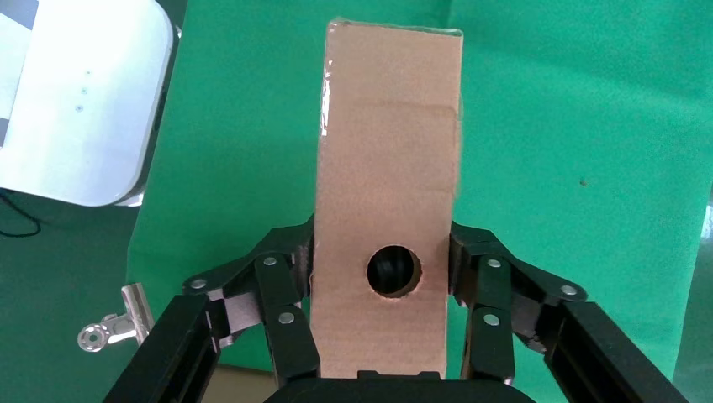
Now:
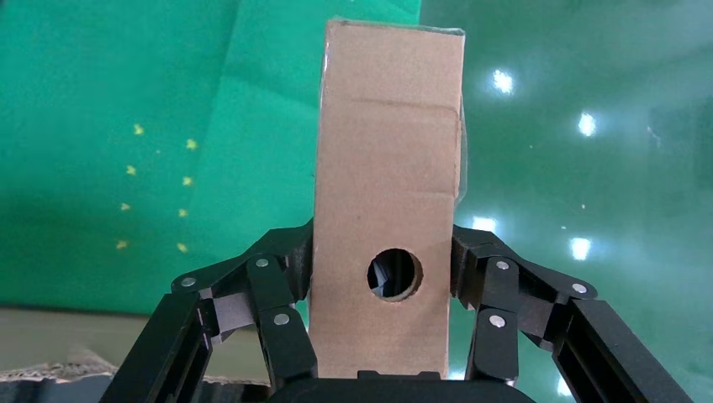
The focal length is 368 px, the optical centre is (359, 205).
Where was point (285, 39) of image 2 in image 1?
out of view
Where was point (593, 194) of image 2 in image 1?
out of view
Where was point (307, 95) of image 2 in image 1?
[563, 52]
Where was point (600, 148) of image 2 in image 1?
out of view
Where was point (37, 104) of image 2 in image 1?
[218, 111]
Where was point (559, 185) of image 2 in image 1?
out of view
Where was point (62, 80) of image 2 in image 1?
[242, 76]
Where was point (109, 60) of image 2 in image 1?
[293, 41]
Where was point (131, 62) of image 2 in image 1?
[318, 39]
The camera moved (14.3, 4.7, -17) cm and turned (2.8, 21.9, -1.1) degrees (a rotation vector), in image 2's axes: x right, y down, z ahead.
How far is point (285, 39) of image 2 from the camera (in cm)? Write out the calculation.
Same point in image 1: out of view, so can't triangulate
Depth by eye ≈ 58.5 cm
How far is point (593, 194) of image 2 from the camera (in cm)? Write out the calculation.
Same point in image 1: out of view, so can't triangulate
Depth by eye ≈ 81.7 cm
